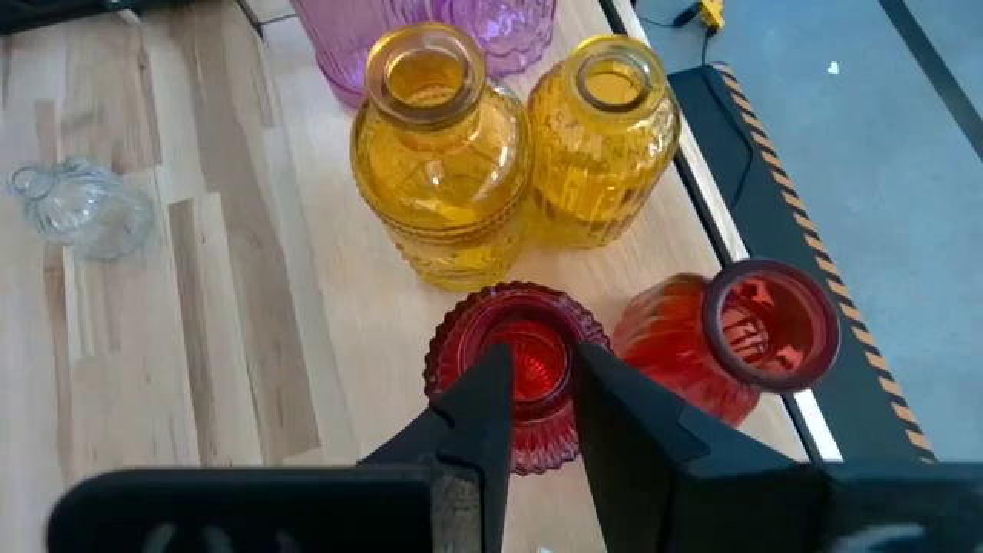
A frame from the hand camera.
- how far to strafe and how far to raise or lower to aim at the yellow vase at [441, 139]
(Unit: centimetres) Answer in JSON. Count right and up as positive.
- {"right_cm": -2.8, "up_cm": 4.3}
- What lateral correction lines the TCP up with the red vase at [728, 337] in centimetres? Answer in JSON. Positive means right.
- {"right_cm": 5.3}
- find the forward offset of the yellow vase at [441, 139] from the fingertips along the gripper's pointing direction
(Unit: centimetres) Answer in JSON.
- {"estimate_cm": 5.4}
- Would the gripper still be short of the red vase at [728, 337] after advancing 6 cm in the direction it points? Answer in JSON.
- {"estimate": false}
